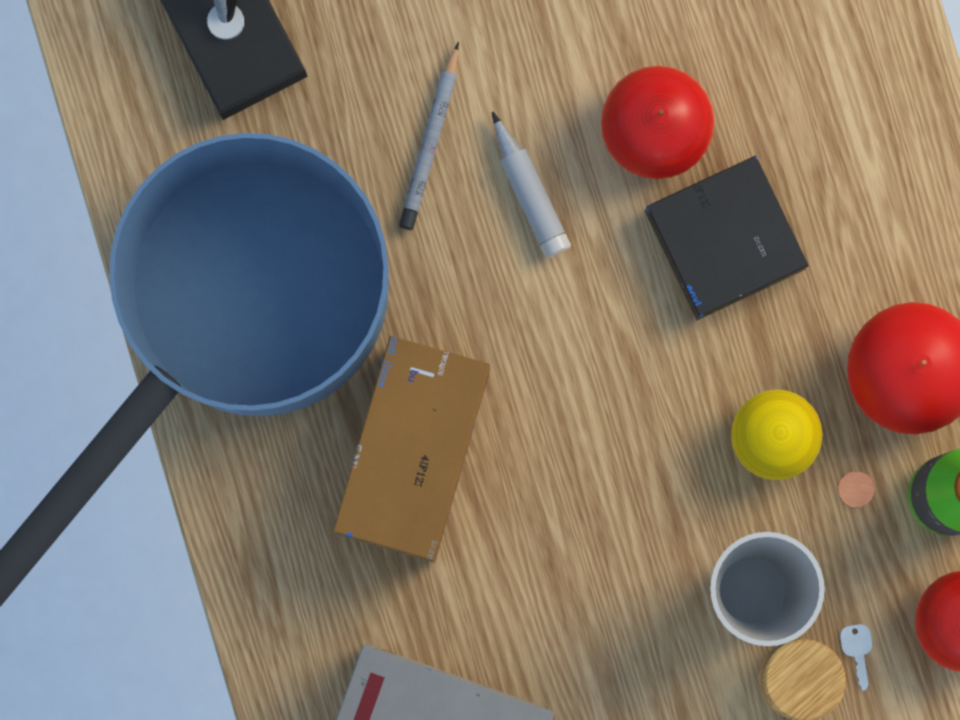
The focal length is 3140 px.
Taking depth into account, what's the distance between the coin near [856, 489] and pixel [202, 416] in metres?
0.42
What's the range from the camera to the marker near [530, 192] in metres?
1.99
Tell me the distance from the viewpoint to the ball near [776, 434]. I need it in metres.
1.94
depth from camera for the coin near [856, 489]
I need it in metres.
1.99
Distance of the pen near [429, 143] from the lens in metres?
2.00
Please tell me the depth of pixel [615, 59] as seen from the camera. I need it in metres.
2.02
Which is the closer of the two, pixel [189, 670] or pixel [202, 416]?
pixel [202, 416]
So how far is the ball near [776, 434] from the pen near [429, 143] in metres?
0.29
